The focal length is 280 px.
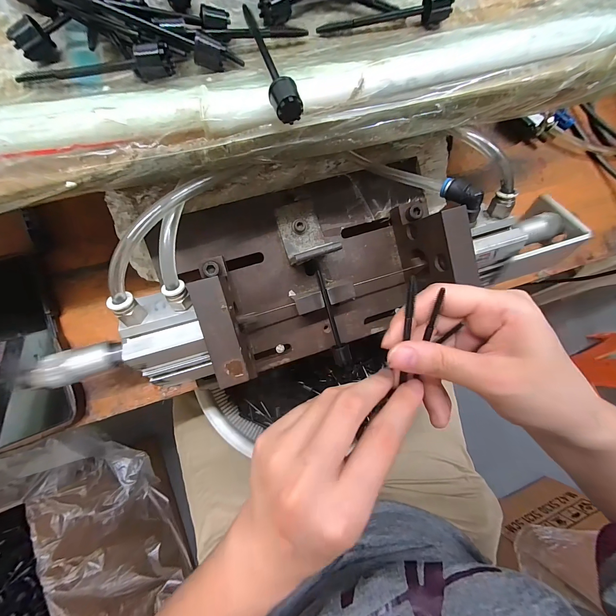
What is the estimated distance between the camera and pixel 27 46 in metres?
0.152

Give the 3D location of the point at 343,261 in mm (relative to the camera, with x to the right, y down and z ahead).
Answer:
(33, -42, 255)

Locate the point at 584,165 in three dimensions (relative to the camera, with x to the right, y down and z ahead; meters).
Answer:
(0.346, -0.179, 0.350)

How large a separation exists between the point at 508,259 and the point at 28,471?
782mm

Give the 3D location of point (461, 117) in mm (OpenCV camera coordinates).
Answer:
(105, -130, 191)

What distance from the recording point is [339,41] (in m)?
0.181

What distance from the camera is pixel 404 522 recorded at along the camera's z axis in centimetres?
31.8

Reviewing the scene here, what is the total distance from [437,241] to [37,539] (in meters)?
0.719

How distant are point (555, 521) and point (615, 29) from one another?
3.688 ft

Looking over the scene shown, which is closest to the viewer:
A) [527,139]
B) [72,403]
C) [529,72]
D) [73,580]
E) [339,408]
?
[339,408]

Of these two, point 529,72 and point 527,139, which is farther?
point 527,139

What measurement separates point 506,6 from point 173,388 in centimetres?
39.7

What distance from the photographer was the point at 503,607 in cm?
18.4

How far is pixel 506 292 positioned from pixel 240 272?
0.624 feet

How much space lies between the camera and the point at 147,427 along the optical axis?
2.589ft

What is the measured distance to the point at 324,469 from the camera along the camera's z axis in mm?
126

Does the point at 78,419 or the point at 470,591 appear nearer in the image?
the point at 470,591

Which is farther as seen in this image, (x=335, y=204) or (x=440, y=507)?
(x=440, y=507)

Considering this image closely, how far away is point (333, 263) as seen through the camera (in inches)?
9.99

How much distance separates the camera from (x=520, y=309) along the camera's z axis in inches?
5.93

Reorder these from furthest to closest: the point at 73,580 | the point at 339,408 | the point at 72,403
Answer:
1. the point at 73,580
2. the point at 72,403
3. the point at 339,408

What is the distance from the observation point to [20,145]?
0.139m

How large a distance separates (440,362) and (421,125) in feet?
0.499
